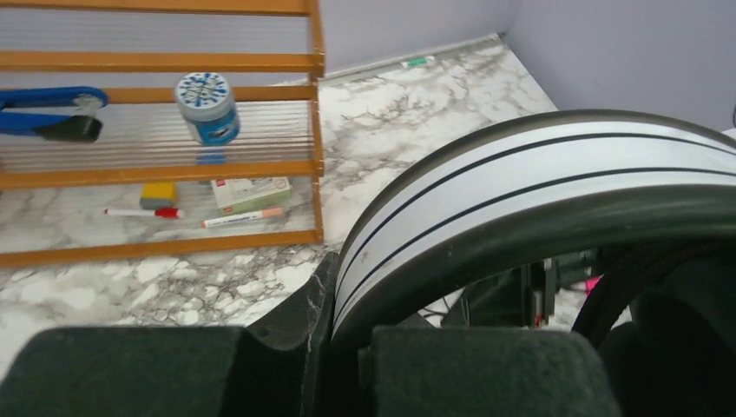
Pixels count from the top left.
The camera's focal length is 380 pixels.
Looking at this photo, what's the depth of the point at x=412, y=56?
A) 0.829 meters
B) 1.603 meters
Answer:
A
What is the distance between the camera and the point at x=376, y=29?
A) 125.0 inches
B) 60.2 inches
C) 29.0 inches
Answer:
C
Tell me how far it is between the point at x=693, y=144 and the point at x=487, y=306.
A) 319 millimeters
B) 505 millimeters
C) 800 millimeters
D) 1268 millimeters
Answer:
A
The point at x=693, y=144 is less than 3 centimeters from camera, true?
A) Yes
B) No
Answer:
B
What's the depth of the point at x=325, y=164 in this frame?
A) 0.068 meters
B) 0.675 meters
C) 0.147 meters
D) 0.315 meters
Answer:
B
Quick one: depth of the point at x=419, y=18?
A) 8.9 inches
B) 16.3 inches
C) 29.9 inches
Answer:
C
